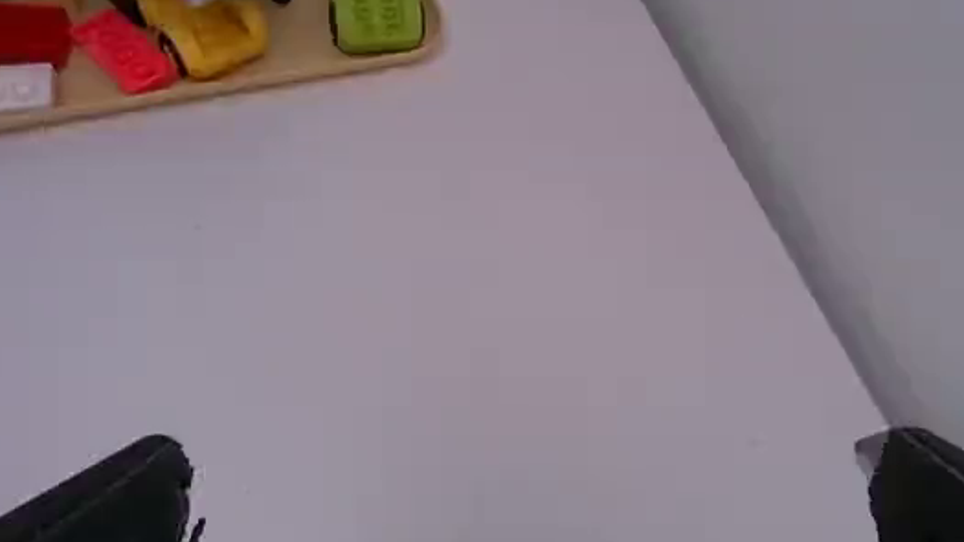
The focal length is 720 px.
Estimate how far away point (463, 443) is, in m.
0.367
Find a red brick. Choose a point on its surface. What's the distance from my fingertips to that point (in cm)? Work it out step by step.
Where the fingertips would meet: at (536, 473), depth: about 9.5 cm
Red brick: at (122, 48), depth: about 43.5 cm
Ahead = object depth - fingertip depth = 43.5 - 9.5 = 34.0 cm
Right of the fingertips: about -25.0 cm
Down from the fingertips: about -13.2 cm
Distance = sqrt(ahead^2 + right^2 + down^2) = sqrt(34.0^2 + (-25.0)^2 + (-13.2)^2) = 44.2 cm
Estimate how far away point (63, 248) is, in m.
0.380
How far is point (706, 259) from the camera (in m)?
0.457
